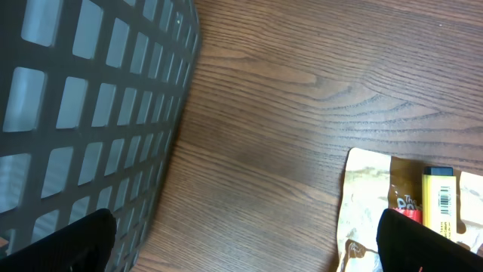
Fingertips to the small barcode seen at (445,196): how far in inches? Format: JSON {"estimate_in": 9.1}
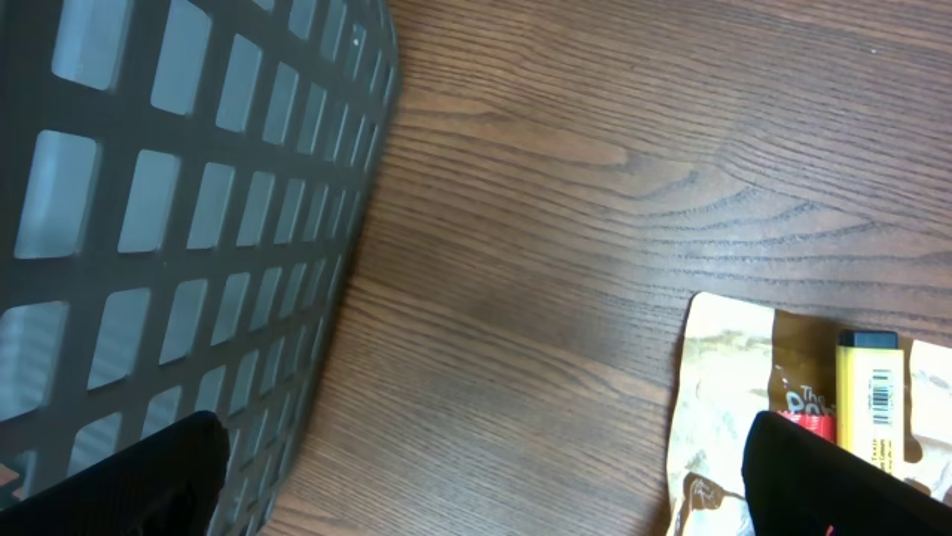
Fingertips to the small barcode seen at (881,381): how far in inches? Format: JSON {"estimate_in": 8.9}
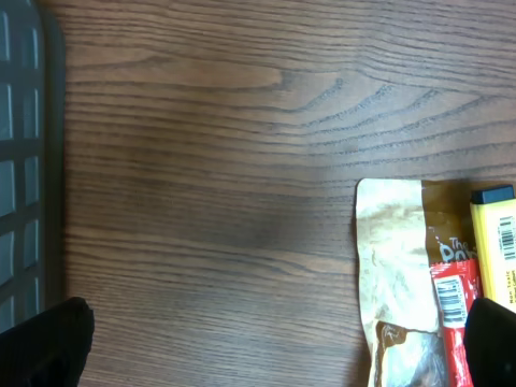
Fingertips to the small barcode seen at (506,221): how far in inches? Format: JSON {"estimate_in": 6.9}
